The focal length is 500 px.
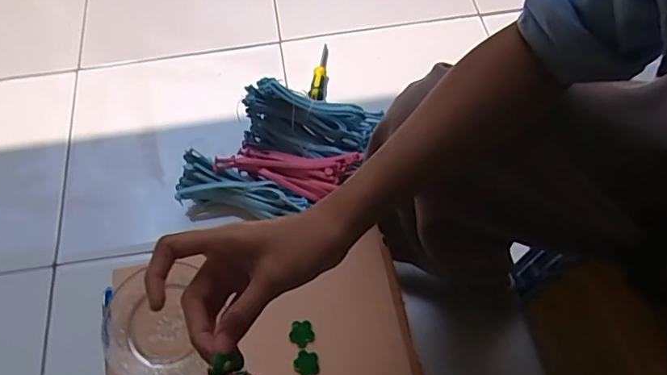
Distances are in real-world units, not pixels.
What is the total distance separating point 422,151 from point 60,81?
82.5 cm

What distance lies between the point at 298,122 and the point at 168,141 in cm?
24.1

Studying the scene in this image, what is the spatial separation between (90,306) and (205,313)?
0.507m

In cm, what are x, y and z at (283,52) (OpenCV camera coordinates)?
(-9.5, -25.3, 93.2)

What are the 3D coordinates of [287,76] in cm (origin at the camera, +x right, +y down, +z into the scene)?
(-9.2, -21.9, 97.6)

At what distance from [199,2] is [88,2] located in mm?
276

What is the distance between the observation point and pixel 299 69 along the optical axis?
3.200 ft

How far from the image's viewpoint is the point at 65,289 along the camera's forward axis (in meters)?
0.729

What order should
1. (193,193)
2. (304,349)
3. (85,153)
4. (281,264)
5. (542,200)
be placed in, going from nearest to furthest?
(281,264) → (542,200) → (304,349) → (193,193) → (85,153)

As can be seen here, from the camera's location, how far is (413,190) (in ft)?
1.164

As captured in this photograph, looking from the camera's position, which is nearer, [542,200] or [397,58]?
[542,200]

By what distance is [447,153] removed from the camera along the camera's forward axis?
0.357 meters

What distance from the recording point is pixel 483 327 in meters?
0.690

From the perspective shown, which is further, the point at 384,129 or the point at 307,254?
the point at 384,129

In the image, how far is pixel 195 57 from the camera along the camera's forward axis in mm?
927

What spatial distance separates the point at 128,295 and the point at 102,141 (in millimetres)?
439

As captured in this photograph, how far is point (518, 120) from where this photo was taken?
0.366 metres

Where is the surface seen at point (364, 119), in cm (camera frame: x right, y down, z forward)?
(4.8, -10.7, 78.9)

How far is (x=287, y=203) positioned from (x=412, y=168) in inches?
16.76

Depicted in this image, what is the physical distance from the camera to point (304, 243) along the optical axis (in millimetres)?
312

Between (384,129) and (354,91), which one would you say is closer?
(384,129)

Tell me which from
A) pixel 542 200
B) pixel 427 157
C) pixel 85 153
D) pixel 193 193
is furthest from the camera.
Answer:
pixel 85 153

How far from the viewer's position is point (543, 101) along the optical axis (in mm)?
362
